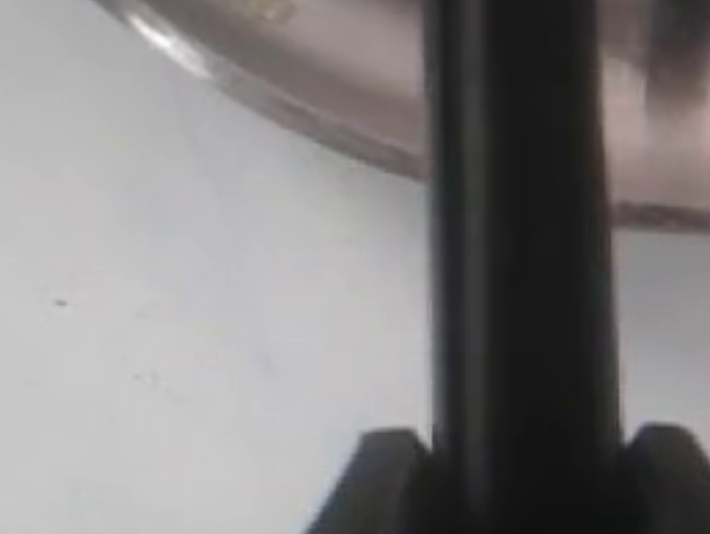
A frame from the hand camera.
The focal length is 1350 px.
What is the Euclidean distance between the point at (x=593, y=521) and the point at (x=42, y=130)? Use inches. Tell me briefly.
About 4.5 inches.
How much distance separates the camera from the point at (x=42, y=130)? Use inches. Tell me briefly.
The depth is 7.7 inches.
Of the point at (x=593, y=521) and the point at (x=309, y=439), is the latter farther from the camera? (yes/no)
yes
